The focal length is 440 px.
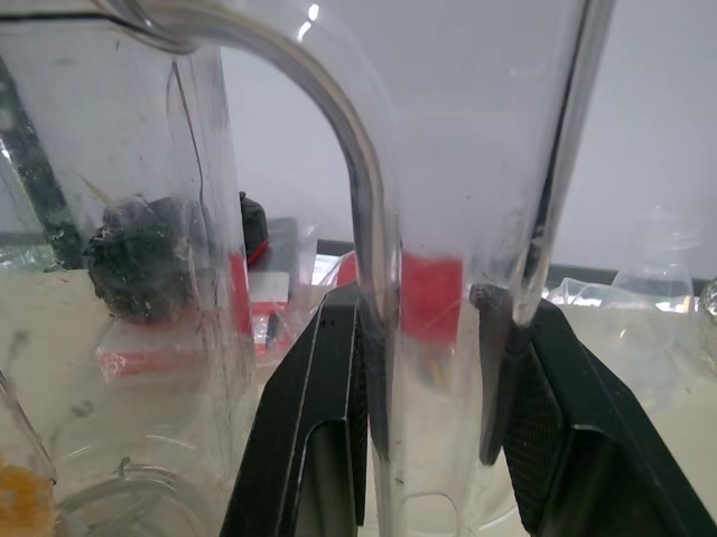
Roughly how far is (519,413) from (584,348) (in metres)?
0.014

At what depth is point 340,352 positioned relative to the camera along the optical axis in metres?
0.066

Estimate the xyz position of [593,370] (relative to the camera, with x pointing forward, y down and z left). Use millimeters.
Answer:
(63, 15, -35)

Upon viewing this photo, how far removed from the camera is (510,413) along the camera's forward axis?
0.072 metres

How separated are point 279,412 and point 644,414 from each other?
0.051 meters

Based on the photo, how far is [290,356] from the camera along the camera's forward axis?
2.63 inches

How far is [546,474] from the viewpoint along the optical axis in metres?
0.061

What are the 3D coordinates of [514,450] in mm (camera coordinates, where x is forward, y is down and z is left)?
(70, 29, -26)

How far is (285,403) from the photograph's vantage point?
0.060m

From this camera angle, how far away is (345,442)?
0.060 m

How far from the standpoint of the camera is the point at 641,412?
61 millimetres

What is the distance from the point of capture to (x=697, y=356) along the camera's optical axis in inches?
14.96

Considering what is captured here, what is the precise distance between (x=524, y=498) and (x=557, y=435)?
14 millimetres

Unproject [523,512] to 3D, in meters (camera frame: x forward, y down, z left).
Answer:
(0.067, 0.038, -0.026)

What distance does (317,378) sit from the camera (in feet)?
0.206
